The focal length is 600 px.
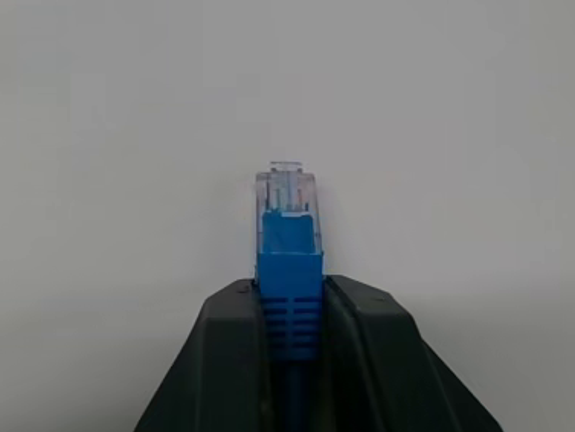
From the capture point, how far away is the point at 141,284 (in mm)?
102

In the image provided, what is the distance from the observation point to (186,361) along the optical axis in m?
0.07

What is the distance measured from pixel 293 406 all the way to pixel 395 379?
1.00 inches

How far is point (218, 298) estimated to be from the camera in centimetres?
8.4

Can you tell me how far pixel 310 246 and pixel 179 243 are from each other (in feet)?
0.09

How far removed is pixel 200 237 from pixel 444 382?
53 mm

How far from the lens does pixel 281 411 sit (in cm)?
8.8

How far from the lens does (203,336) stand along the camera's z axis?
73 mm

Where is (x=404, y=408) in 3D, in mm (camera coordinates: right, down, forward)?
(13, 21, 65)

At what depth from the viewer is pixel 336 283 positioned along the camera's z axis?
3.62 inches

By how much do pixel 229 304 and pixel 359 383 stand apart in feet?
0.07

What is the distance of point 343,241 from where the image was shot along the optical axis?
0.373ft

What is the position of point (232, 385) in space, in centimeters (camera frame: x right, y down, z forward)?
(-0.6, 1.9, 6.5)

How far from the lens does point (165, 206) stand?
110 millimetres

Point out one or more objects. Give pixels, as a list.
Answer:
- blue cable [290, 246]
